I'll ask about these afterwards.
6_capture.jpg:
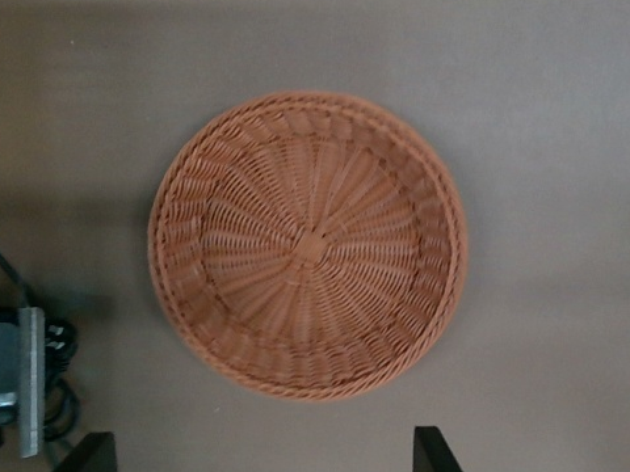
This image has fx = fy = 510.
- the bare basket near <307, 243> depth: 20 inches.
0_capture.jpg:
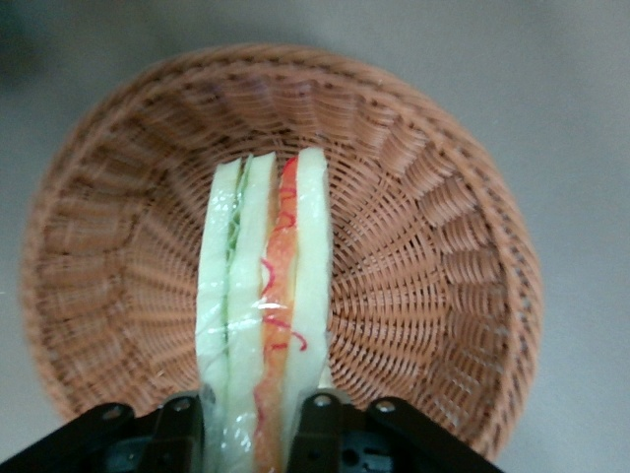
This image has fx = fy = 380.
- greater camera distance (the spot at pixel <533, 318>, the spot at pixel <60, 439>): The spot at pixel <533, 318>.
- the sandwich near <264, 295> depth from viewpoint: 5 inches.
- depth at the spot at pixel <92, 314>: 10 inches.
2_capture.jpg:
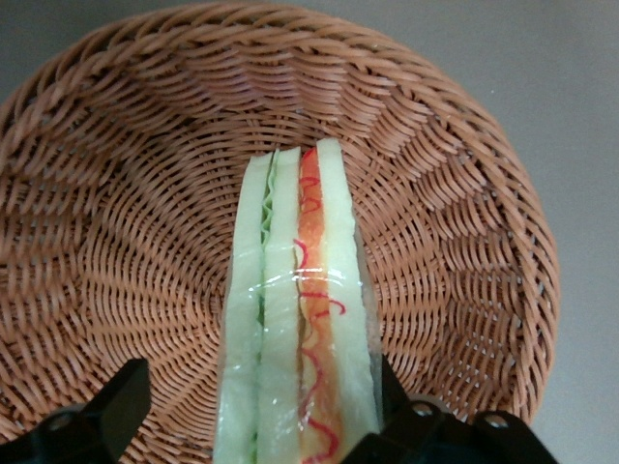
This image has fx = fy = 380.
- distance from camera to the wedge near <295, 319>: 5 inches.
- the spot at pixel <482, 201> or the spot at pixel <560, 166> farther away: The spot at pixel <560, 166>.
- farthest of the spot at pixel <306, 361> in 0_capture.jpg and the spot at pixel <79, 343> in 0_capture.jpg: The spot at pixel <79, 343> in 0_capture.jpg.
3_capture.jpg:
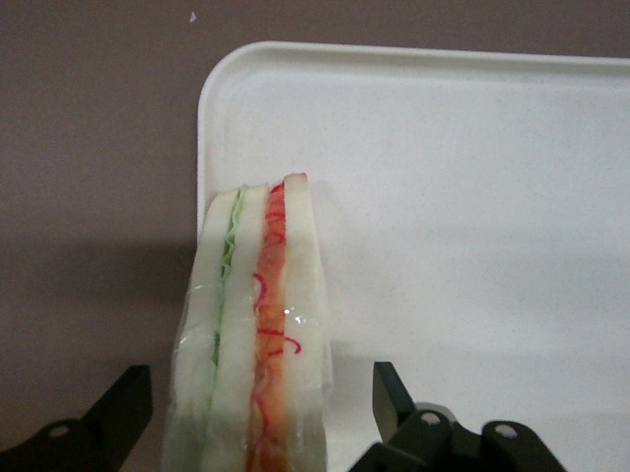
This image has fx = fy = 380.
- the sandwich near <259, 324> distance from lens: 5 inches.
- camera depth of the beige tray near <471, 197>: 8 inches.
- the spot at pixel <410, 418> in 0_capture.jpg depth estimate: 4 inches.
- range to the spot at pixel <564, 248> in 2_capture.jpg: 9 inches.
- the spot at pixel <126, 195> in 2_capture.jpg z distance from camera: 8 inches.
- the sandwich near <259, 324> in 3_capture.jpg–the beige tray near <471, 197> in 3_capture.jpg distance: 5 inches.
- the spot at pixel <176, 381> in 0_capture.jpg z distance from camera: 11 inches.
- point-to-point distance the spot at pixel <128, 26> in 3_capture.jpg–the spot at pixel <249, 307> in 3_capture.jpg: 6 inches.
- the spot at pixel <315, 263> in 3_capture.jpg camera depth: 6 inches.
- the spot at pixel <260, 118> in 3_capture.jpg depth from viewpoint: 8 inches.
